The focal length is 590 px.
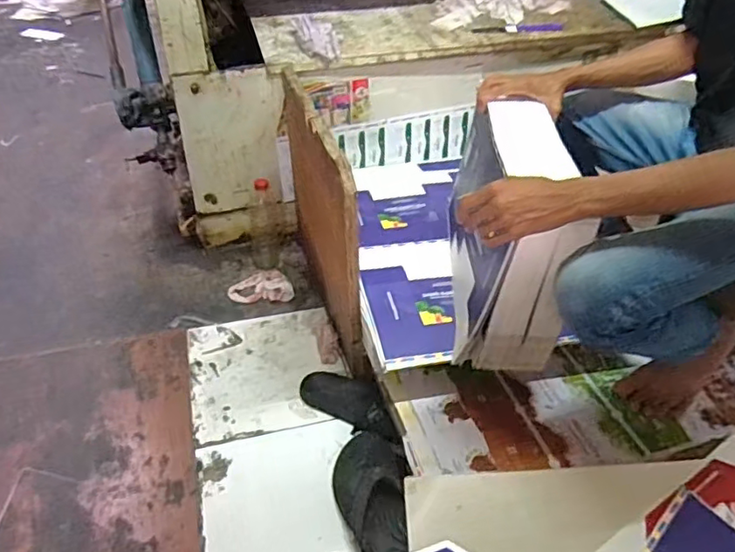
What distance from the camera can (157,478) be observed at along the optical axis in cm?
97.3

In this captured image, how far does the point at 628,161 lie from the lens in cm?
105.7

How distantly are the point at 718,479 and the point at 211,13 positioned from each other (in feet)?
4.173

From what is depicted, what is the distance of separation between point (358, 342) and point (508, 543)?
40.1 cm

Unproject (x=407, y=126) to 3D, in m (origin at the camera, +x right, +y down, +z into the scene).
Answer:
(0.095, -0.359, 1.421)

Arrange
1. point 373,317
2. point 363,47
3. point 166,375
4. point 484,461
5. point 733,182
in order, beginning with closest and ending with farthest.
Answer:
point 733,182 → point 484,461 → point 373,317 → point 166,375 → point 363,47

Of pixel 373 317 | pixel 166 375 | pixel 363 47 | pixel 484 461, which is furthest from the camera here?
pixel 363 47

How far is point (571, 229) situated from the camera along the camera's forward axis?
78.4cm

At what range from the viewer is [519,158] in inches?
34.37

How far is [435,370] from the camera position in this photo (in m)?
1.030

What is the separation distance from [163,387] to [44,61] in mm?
1916

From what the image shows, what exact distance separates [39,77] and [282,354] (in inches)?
70.48

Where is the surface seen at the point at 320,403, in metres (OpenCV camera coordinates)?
(-0.086, 0.232, 1.090)

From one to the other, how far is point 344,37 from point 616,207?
2.654ft

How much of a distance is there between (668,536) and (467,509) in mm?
302

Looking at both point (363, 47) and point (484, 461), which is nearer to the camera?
point (484, 461)

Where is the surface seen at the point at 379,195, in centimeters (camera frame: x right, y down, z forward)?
(2.6, -18.2, 133.8)

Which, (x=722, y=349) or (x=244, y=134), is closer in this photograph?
(x=722, y=349)

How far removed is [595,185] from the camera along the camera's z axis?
2.409ft

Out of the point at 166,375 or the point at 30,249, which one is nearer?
the point at 166,375

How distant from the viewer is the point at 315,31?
1.281 m

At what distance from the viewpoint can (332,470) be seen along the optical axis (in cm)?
98.1

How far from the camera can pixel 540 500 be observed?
85.6 centimetres
